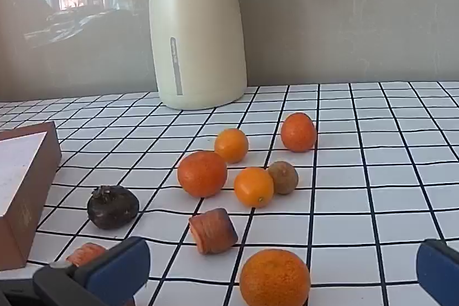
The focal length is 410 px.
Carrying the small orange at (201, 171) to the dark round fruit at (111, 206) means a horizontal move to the left in the frame.
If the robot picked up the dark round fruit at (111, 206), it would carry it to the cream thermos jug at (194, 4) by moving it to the right in the frame.
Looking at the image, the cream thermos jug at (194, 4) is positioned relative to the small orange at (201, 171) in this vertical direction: up.
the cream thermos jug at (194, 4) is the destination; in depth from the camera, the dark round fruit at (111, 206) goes farther
